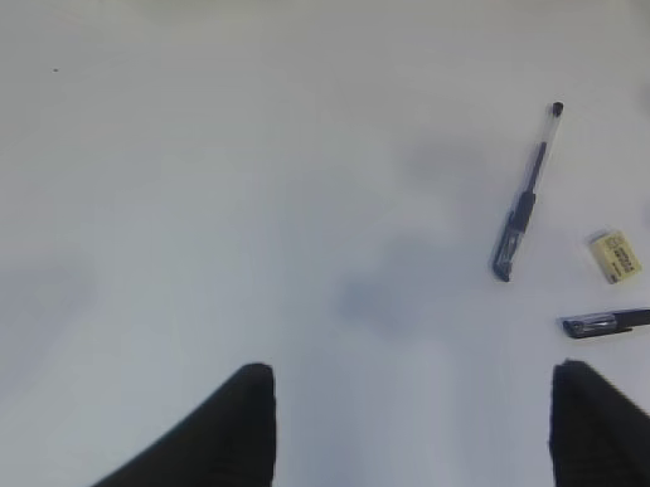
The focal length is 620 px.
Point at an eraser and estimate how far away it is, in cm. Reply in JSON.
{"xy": [611, 251], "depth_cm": 42.9}
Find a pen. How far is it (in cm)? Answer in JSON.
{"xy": [602, 324], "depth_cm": 41.2}
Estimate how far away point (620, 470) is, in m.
0.087
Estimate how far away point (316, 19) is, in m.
0.433
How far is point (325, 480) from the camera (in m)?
0.340
